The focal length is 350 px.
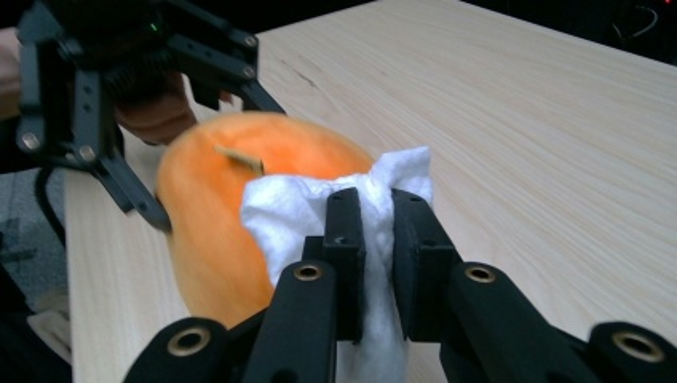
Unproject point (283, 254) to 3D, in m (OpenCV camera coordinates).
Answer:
(-0.014, 0.016, 0.088)

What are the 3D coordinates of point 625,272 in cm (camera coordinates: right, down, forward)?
(17.3, 4.9, 20.8)

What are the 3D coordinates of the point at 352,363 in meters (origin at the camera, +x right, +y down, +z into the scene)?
(0.003, 0.039, 0.078)

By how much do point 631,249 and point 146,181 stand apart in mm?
365

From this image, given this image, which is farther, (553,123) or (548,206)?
(553,123)

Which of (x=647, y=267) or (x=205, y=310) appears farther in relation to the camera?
(x=647, y=267)

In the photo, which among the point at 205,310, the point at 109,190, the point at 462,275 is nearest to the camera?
the point at 462,275

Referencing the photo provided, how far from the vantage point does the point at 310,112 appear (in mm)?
361

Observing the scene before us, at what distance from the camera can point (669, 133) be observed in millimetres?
299

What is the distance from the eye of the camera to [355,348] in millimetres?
78

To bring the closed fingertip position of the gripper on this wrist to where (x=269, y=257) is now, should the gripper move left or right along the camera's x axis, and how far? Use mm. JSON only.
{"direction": "left", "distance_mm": 27}

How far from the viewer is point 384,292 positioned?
0.08 meters

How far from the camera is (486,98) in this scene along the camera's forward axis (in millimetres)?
358

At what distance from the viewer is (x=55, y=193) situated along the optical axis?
1.31 m

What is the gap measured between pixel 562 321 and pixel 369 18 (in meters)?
0.50

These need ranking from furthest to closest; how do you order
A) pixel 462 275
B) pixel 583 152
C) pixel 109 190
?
pixel 583 152
pixel 109 190
pixel 462 275

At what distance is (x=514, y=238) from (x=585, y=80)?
0.25 meters

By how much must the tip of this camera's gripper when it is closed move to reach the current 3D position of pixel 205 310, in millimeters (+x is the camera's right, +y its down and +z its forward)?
(-53, 33, 2)

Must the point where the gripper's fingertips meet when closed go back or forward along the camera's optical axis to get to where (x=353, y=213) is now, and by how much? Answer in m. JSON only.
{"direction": "back", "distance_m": 0.031}

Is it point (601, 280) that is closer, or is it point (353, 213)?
point (353, 213)

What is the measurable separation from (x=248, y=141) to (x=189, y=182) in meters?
0.03

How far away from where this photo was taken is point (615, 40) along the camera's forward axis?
1411 millimetres

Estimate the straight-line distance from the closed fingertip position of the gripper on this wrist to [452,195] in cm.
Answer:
17.0

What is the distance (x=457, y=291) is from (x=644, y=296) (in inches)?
8.23

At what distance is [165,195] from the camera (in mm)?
148

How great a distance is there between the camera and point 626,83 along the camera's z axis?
0.36 metres

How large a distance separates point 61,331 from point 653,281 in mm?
438
